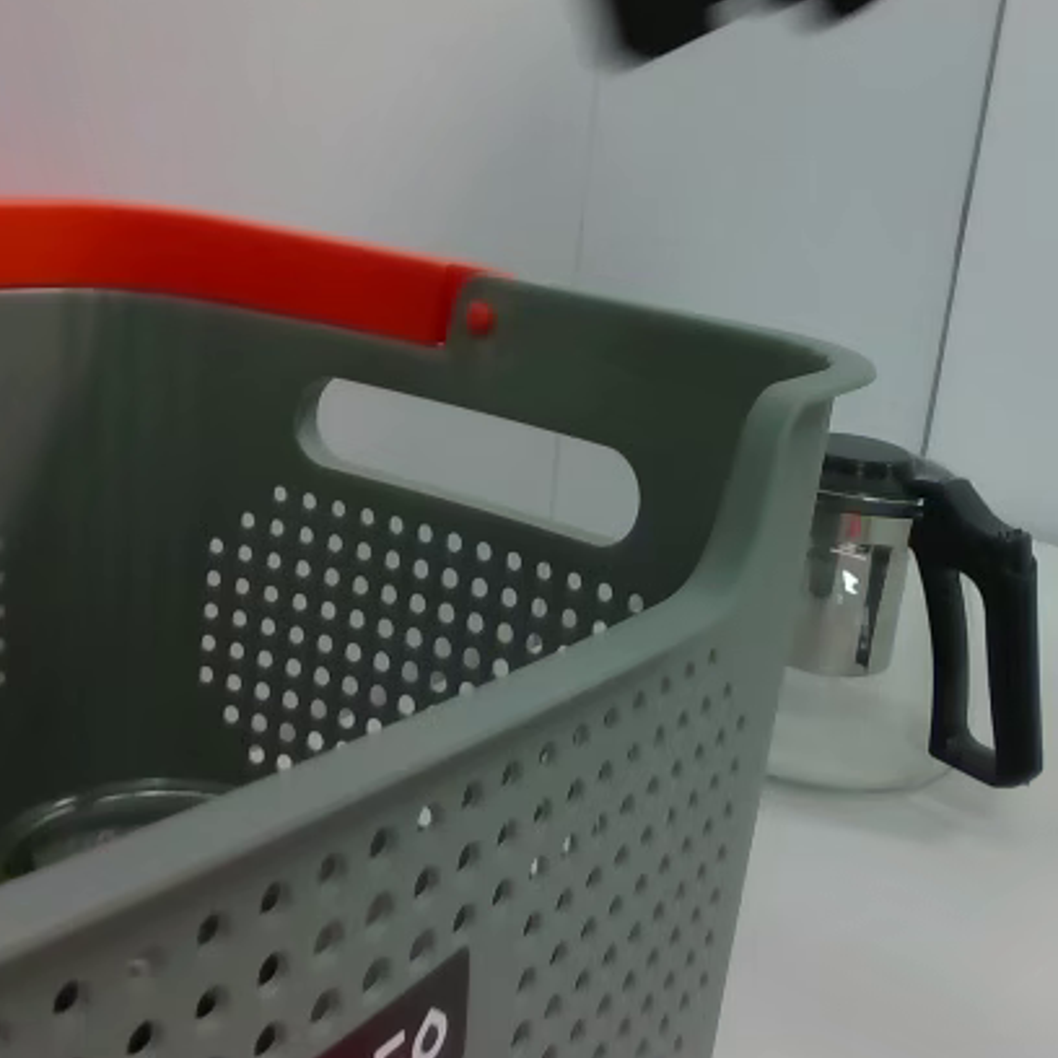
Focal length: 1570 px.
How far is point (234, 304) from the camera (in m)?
0.453
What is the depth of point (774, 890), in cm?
51.7
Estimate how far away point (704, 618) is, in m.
0.281
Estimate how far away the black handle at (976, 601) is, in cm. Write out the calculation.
Actual size ≈ 11.0 cm
Edges: (966, 479), (993, 784)
Apparent size = √((993 − 966)² + (784 − 479)²) = 306 px
Distance = focal length × actual size / apparent size = 1570 × 11.0 / 306 = 56.4 cm
